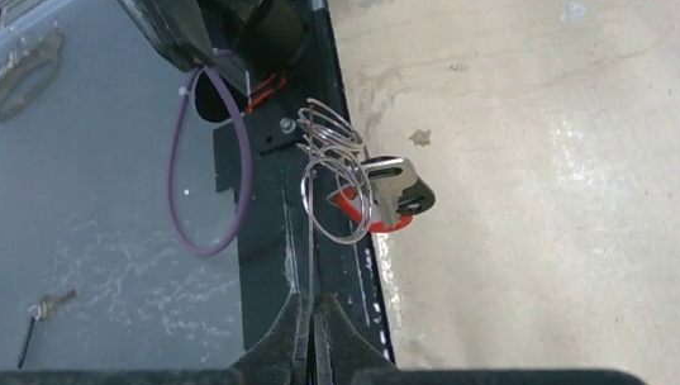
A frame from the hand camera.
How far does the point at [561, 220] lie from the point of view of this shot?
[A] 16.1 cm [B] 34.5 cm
[B]
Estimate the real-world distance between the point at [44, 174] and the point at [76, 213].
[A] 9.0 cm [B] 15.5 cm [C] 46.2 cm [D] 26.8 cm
[A]
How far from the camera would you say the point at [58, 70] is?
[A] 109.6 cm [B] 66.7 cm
[B]
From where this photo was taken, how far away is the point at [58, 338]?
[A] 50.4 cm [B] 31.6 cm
[A]
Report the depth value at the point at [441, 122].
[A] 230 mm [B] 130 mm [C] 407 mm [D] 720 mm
[C]
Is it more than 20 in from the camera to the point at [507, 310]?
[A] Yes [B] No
[B]
